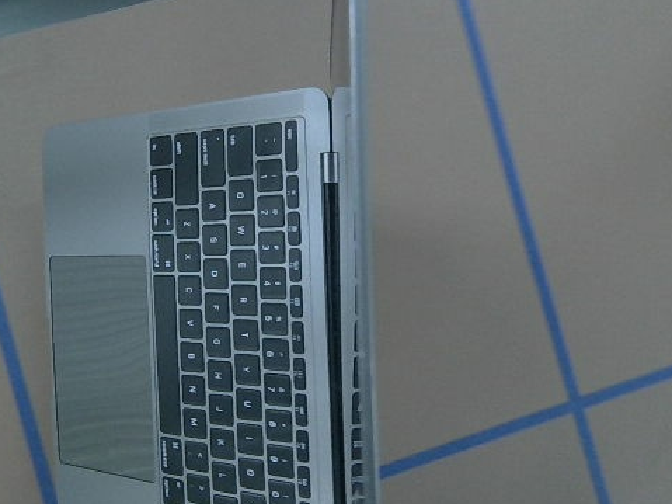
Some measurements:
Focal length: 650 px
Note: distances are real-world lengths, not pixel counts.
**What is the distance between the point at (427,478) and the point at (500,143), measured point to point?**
approx. 26.7 centimetres

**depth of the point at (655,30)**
approx. 53.8 centimetres

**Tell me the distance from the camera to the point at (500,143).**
approx. 52.0 centimetres

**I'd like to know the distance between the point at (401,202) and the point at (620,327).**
approx. 20.2 centimetres

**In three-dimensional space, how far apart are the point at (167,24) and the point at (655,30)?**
approx. 39.4 centimetres

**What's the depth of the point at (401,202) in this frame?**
approx. 51.0 centimetres

